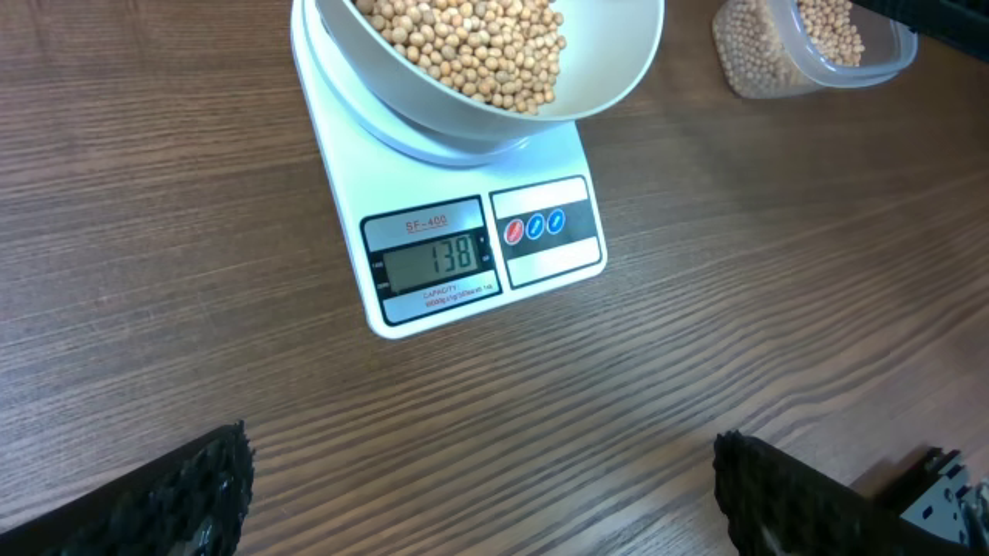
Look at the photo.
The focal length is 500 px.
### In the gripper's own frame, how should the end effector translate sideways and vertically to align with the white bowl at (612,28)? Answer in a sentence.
The alignment correction needed for the white bowl at (612,28) in the gripper's own frame is 6.0 centimeters to the right and 7.5 centimeters up.

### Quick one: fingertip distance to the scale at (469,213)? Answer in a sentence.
From the end effector fingertips to the scale it is 18.7 centimeters.

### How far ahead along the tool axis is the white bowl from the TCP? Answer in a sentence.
For the fingertips to be even with the white bowl, the arm must advance 21.8 centimeters.

